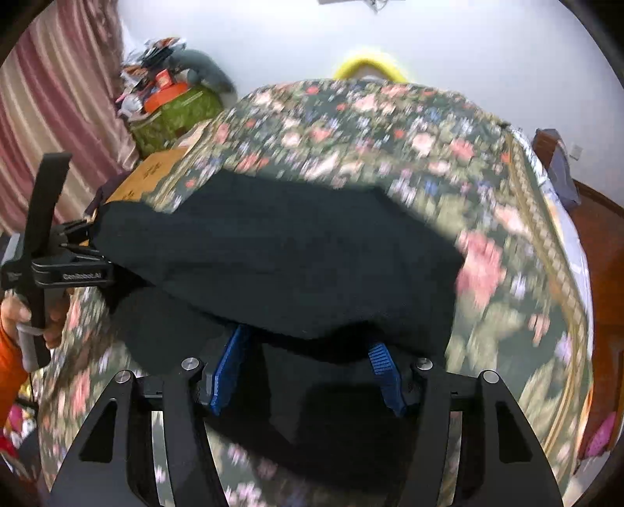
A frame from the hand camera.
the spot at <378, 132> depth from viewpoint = 38.1 centimeters
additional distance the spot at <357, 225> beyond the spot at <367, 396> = 5.7 centimeters
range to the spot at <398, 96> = 37.6 centimeters
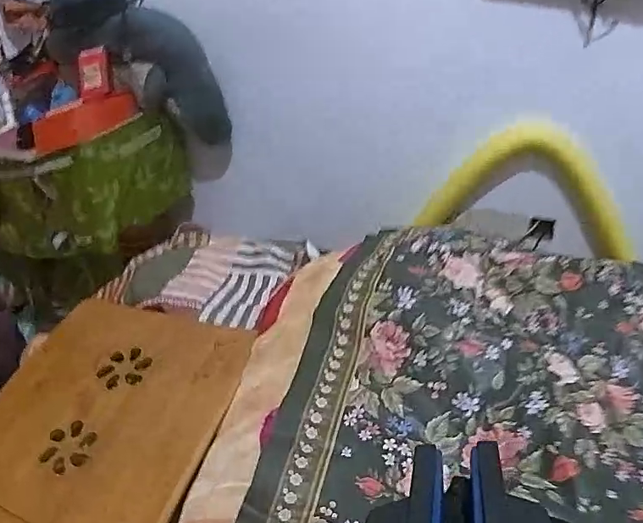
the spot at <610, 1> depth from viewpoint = 97.6 centimeters
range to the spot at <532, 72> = 113.7 centimeters
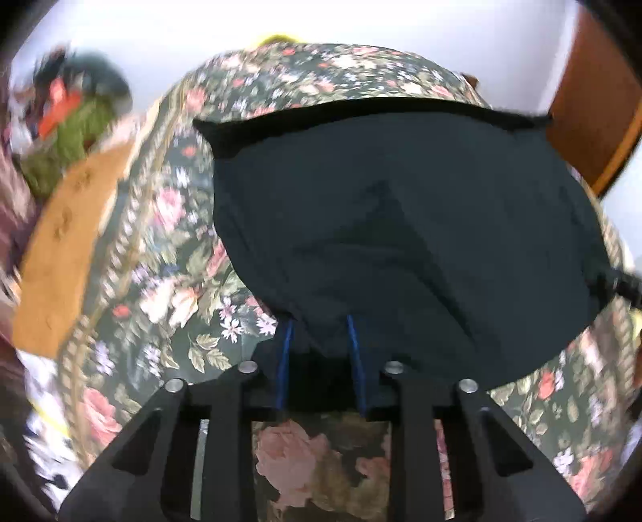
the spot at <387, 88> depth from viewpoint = 40.6 centimeters
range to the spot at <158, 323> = 16.5 centimeters
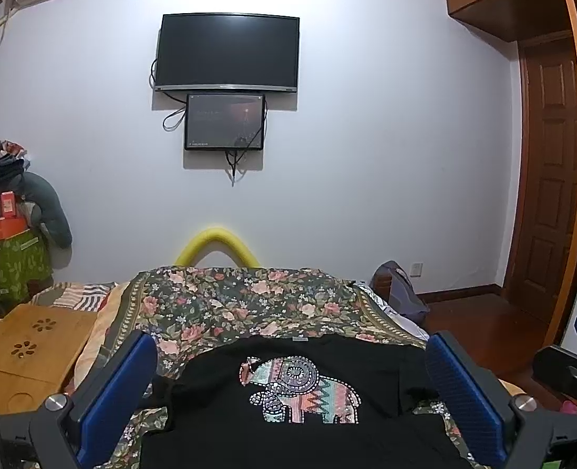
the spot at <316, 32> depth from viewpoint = 153.9 centimeters
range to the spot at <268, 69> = 147.5 centimeters
